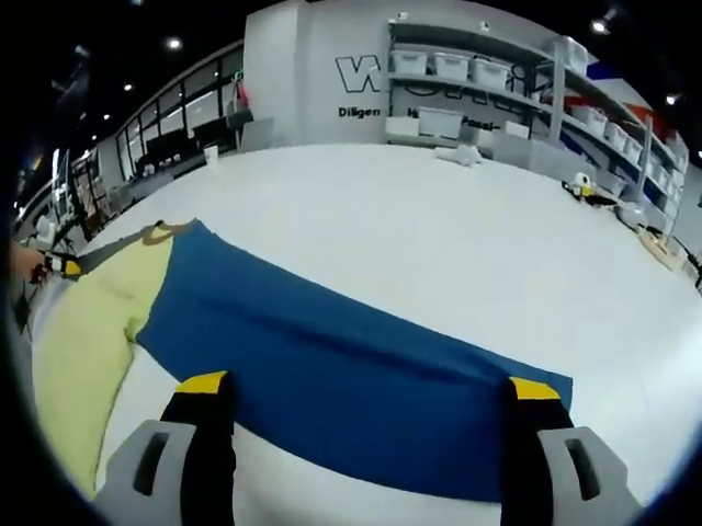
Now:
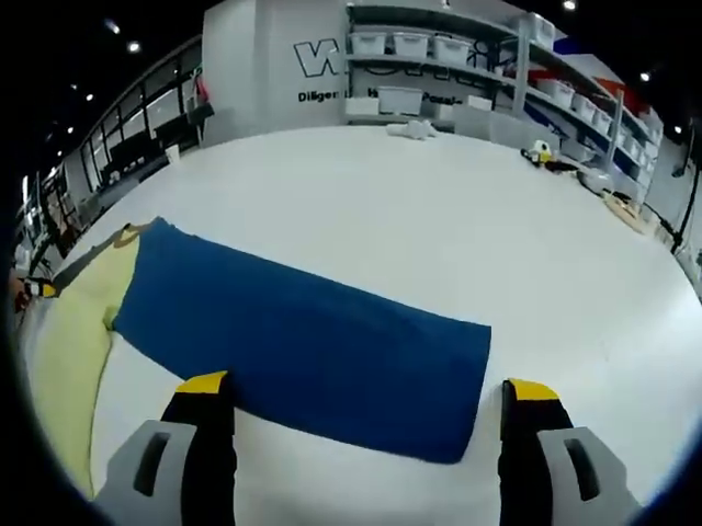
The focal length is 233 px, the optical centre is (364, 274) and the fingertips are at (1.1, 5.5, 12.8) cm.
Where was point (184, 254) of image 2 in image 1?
[218, 262]
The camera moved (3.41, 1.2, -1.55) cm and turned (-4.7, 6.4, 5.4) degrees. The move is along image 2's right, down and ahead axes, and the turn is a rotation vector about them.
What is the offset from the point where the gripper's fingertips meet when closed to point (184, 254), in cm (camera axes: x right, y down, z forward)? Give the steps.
In image 1: (218, 262)
Lens distortion: too large to triangulate
Depth by eye: about 19.2 cm
Right of the camera: about -19.0 cm
Down from the camera: about -2.1 cm
From the fingertips = (right, down, depth) - fingertips = (-19.0, -2.1, 19.2) - (1.1, 5.5, 12.8) = (-20.1, -7.6, 6.4) cm
Between the fingers? no
